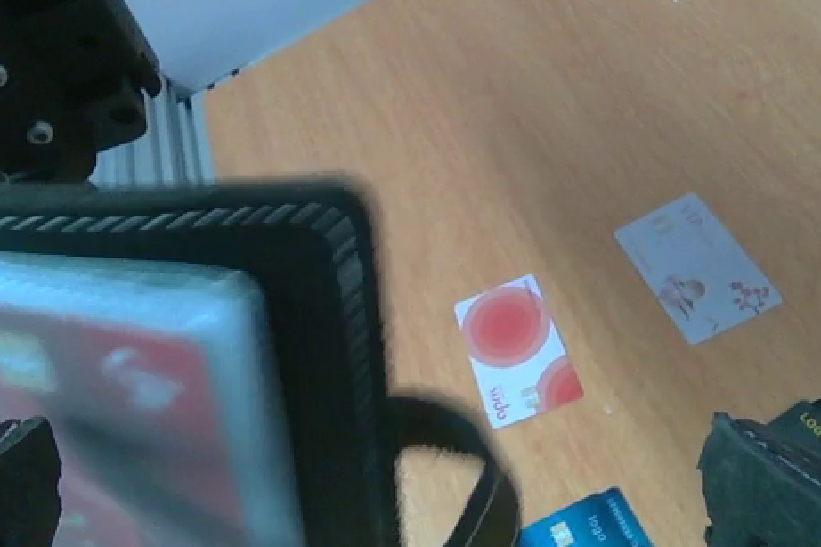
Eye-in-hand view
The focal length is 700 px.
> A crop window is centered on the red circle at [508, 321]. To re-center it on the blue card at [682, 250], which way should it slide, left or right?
right
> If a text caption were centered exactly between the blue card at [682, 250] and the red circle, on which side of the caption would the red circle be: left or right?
left
